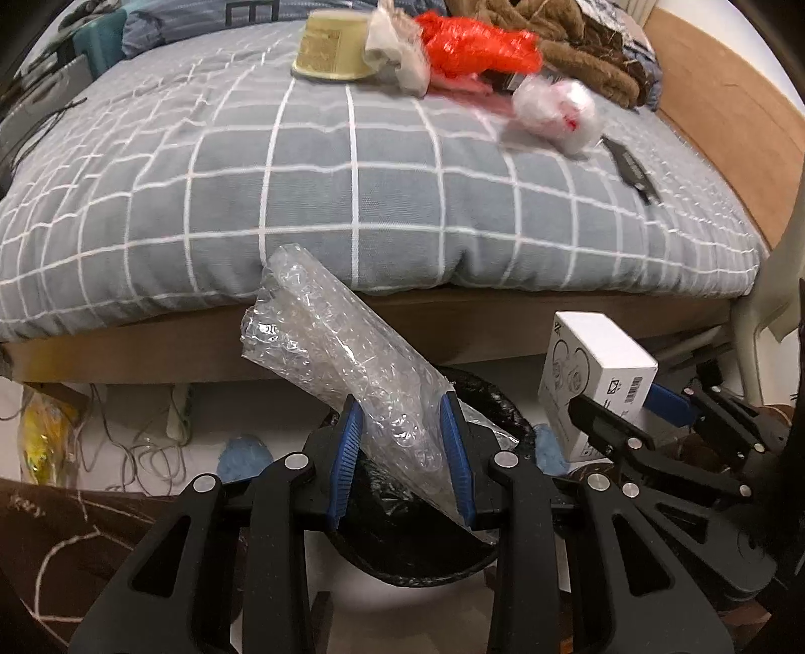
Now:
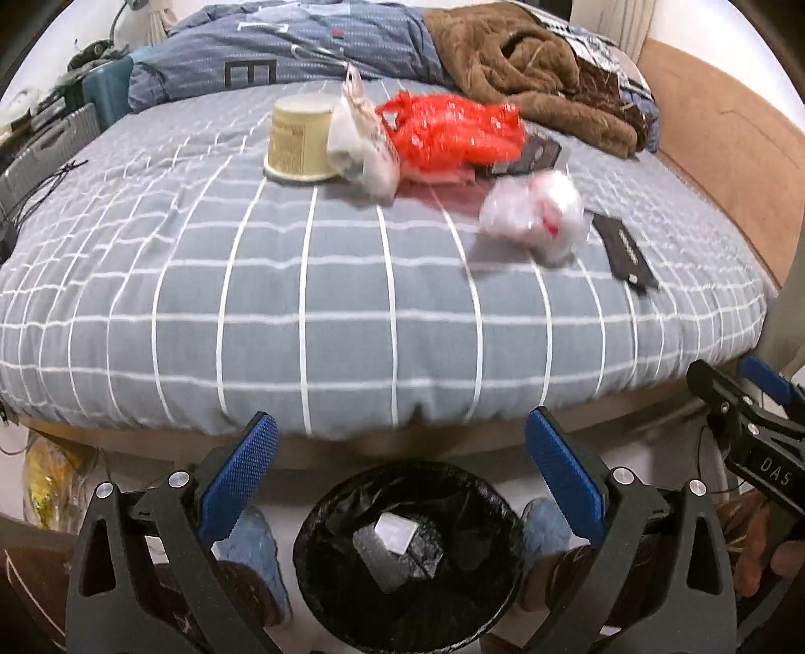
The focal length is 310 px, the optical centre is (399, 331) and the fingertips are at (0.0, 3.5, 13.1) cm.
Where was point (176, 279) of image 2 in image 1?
[216, 143]
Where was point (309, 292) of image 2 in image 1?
[359, 146]
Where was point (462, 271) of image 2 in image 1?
[496, 146]
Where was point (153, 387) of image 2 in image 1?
[179, 249]
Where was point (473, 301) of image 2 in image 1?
[509, 169]
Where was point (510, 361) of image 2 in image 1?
[543, 224]
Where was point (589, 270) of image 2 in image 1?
[601, 170]
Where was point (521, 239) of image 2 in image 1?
[544, 129]
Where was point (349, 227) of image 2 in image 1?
[388, 108]
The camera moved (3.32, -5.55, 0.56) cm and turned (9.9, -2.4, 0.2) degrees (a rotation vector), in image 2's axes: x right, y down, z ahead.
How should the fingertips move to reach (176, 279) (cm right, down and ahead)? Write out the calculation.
In image 1: (216, 143)
Lens distortion: noticeable, but triangulation still works here
Without the rotation = (216, 143) rotated by (-9.9, 2.4, -0.2) degrees = (246, 214)
Parallax in x = 246 - 176 = 70 px
Pixels from centre = 246 - 399 = -153 px
Depth = (focal length × move right - pixels from centre × move ahead) / parallax = (310 × 3.32 - (-153) × 0.56) / 70 = (1029.2 - (-85.68)) / 70 = 1114.88 / 70 = 15.9 cm
Right of the camera ≈ -14.3 cm
Down from the camera ≈ -3.3 cm
Offset = (right, down, depth) - fingertips = (-14.3, -3.3, 15.9) - (0.0, 3.5, 13.1) = (-14.3, -6.8, 2.8) cm
Between the fingers? no
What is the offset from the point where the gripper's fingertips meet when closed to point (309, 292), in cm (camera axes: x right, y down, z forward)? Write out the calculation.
In image 1: (359, 146)
Lens distortion: too large to triangulate
Estimated depth ≈ 16.5 cm
Right of the camera ≈ -5.0 cm
Down from the camera ≈ -2.1 cm
Offset = (right, down, depth) - fingertips = (-5.0, -2.1, 16.5) - (0.0, 3.5, 13.1) = (-5.0, -5.6, 3.4) cm
Between the fingers? no
